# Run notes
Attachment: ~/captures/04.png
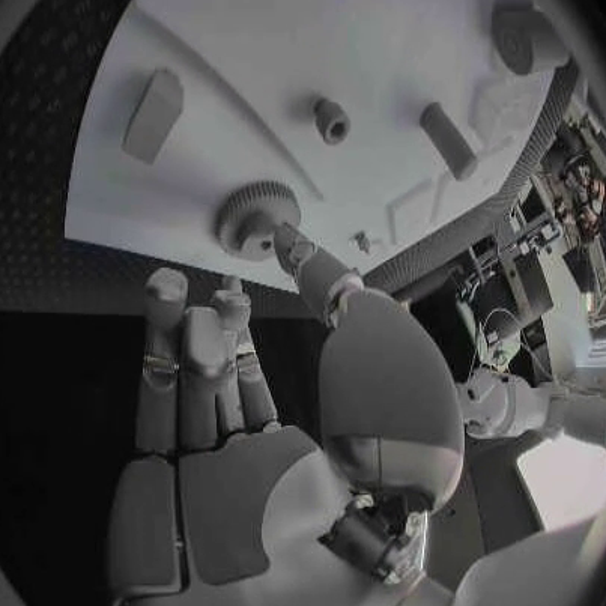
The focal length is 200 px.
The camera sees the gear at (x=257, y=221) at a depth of 11.9 centimetres.
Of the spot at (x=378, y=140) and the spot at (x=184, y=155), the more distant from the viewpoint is the spot at (x=378, y=140).
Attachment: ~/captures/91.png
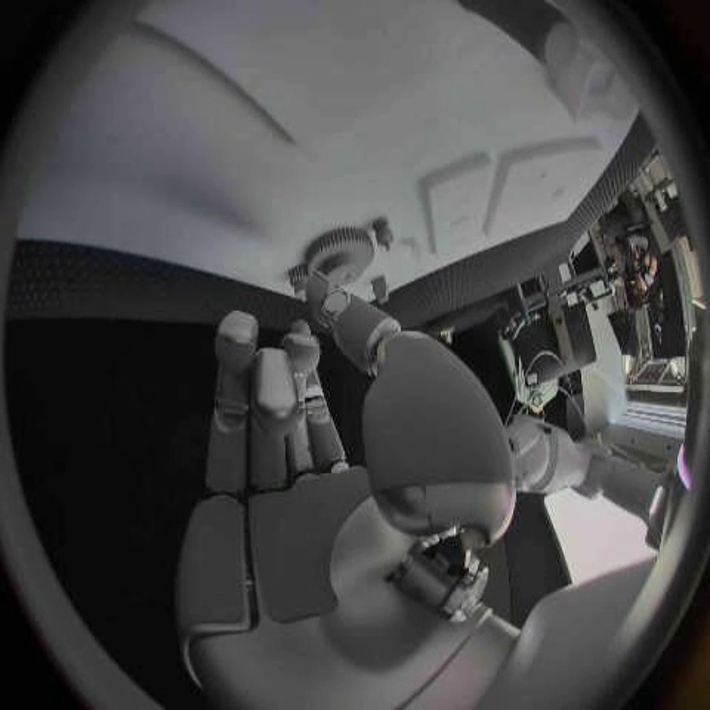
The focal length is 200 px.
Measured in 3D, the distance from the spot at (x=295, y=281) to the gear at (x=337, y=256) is 4.5 centimetres.
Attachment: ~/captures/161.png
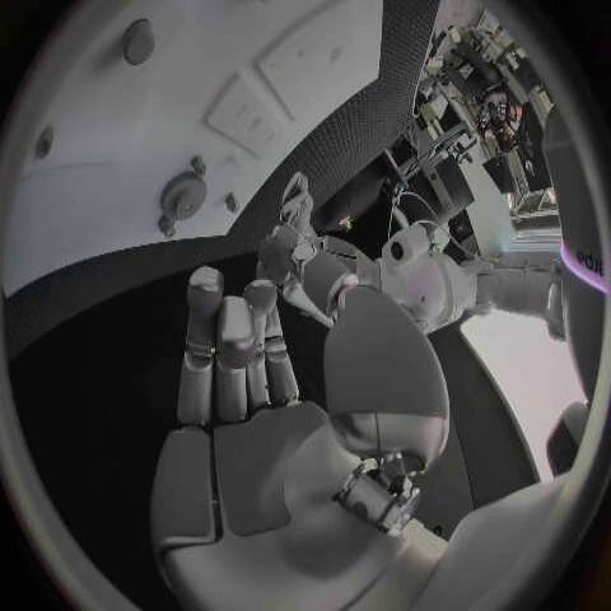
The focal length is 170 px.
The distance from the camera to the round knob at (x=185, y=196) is 15.8 centimetres.
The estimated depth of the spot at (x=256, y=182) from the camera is 26.7 centimetres.
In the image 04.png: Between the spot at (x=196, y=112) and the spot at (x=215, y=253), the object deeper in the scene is the spot at (x=215, y=253).
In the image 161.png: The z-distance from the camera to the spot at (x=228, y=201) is 24.3 centimetres.
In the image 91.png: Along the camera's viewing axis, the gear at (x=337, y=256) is 15.0 centimetres out.
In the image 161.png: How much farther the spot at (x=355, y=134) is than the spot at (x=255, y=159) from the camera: 9.4 centimetres.
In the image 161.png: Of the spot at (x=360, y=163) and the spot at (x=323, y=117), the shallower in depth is the spot at (x=323, y=117).
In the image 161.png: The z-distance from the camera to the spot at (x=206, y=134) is 12.8 centimetres.
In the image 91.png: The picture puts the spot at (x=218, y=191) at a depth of 7.8 centimetres.
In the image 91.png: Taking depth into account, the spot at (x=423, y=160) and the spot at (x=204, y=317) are 24.5 centimetres apart.
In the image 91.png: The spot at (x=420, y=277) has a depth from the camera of 28.3 centimetres.
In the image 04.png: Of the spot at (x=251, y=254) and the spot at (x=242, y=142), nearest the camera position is the spot at (x=242, y=142).
